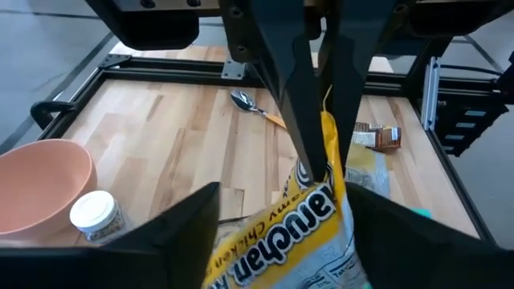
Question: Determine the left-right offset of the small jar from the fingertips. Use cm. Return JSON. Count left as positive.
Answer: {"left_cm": 18.5}

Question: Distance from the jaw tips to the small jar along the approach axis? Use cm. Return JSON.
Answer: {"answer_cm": 13.8}

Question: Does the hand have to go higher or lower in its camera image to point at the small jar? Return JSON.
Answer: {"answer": "down"}

